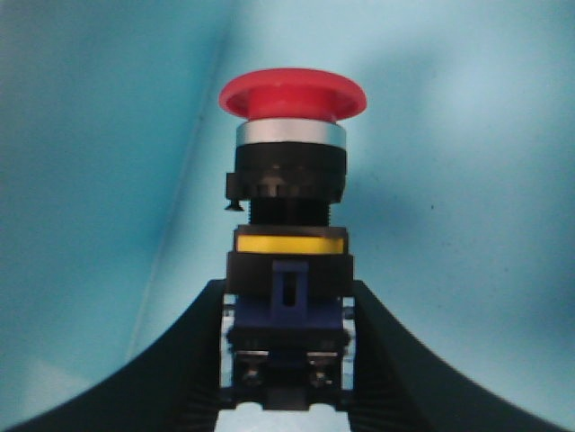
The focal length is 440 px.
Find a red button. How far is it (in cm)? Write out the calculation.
Pixel: (291, 94)
Endpoints: (221, 92), (365, 96)
Span in the image = sqrt((365 - 221)**2 + (96 - 92)**2) = 144 px
Actual span ~ 3.7 cm
Depth = focal length * actual span / span in the image = 440 * 3.7 / 144 = 11.3 cm
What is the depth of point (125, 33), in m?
0.157
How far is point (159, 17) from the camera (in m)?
0.170
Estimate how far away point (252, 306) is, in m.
0.096
